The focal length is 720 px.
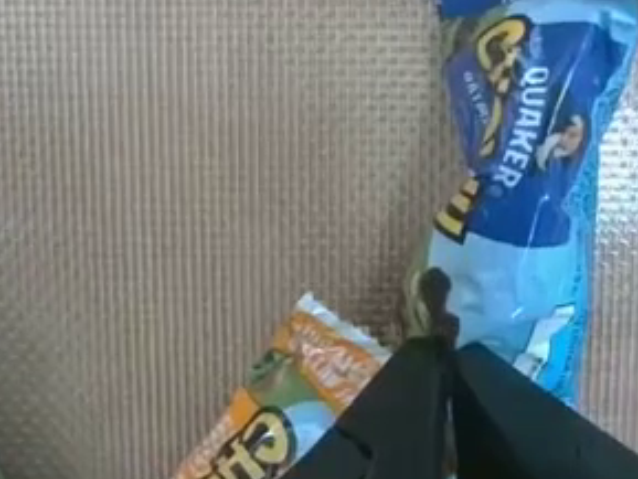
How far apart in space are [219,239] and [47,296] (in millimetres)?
33

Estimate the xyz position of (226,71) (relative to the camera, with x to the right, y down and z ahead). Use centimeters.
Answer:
(-1.6, -2.9, 12.8)

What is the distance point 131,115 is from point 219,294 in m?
0.035

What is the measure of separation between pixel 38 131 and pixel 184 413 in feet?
0.188

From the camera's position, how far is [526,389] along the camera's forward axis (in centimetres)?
8.3

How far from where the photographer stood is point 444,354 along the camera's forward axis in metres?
0.098

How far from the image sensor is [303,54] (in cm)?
12.6

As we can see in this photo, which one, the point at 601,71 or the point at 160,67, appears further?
the point at 160,67

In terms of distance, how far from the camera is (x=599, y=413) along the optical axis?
0.418ft

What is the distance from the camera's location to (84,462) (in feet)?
0.447

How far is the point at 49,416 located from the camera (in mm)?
136

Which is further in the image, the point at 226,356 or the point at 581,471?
the point at 226,356

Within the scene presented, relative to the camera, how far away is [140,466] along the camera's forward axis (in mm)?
135

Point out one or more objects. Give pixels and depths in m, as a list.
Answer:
- blue Quaker bar (524, 129): 0.100 m
- orange-ended bar (261, 427): 0.124 m

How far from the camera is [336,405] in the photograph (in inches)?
4.55

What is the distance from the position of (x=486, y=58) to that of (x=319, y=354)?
0.056 metres

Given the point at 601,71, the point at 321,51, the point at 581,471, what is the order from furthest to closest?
the point at 321,51 → the point at 601,71 → the point at 581,471

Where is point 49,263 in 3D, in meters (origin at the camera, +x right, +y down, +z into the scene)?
(-0.048, 0.004, 0.133)
